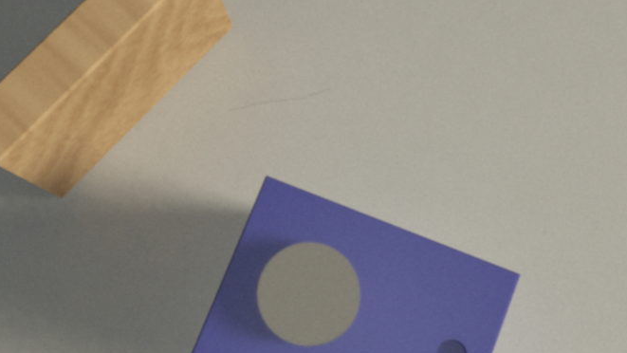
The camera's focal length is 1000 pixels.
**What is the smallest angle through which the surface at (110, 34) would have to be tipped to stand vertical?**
About 90°.

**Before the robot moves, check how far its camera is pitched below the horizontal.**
About 79°.

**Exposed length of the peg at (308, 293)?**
About 0.3 inches.

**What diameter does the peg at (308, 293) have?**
About 1.0 inches.

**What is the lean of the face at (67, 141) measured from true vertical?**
About 0°.

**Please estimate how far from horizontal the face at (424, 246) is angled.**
About 0°.

